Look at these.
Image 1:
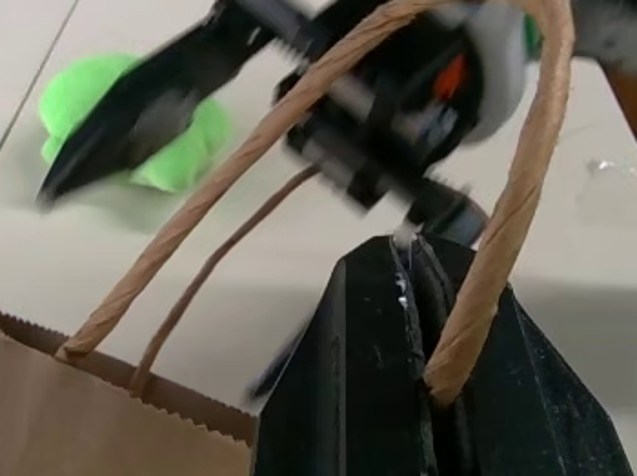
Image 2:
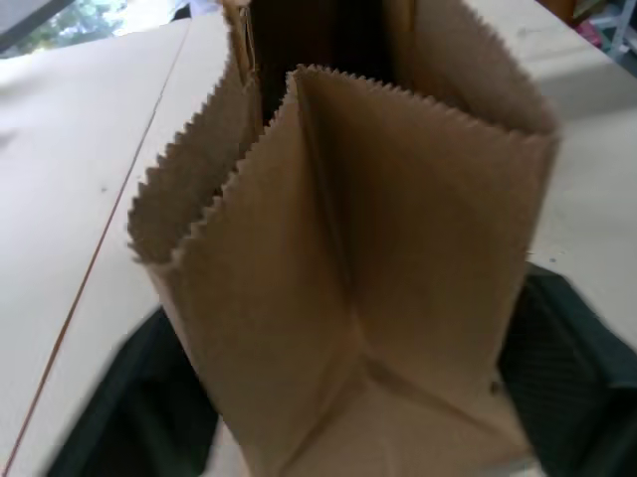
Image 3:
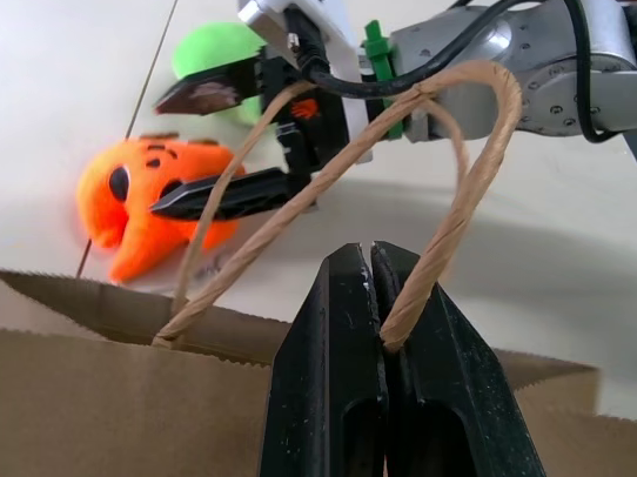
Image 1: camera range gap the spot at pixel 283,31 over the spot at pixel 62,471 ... 3.6 inches
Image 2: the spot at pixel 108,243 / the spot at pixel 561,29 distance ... 16.2 inches
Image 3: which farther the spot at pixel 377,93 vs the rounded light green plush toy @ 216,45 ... the rounded light green plush toy @ 216,45
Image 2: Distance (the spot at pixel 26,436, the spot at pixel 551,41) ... 17.9 inches
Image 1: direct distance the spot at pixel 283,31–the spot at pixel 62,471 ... 5.2 inches
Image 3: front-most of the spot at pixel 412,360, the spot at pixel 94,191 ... the spot at pixel 412,360
